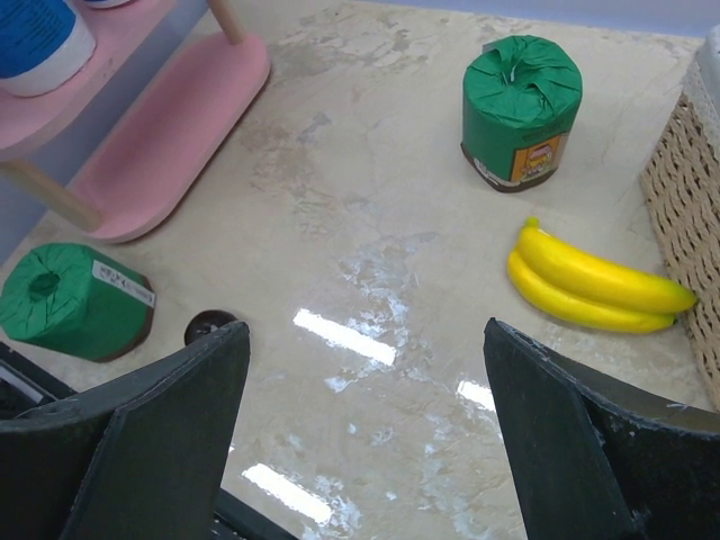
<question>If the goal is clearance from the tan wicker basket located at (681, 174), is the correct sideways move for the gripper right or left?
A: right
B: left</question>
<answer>B</answer>
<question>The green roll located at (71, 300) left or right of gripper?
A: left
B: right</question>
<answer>A</answer>
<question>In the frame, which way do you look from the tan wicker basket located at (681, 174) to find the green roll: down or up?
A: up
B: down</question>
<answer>B</answer>
